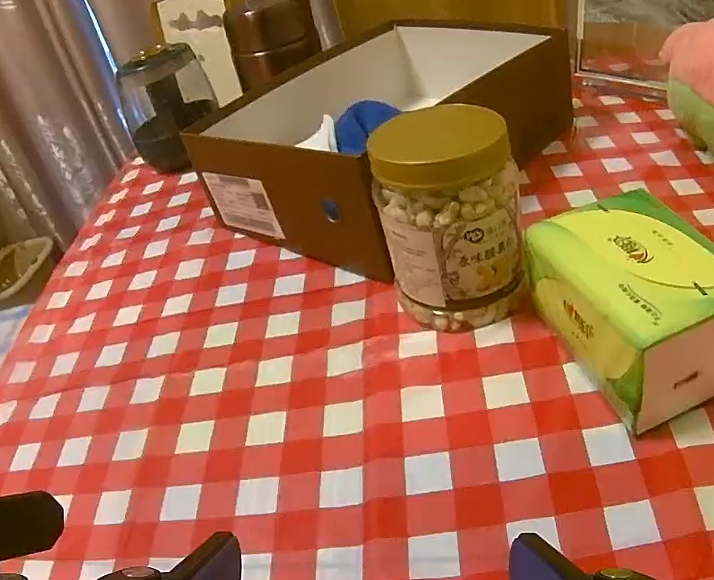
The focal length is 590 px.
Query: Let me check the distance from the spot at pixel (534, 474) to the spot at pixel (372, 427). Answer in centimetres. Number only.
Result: 10.9
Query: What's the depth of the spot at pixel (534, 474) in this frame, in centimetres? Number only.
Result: 32.0
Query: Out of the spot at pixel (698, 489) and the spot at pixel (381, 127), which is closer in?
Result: spot at pixel (698, 489)
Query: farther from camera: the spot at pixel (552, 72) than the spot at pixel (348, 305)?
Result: yes
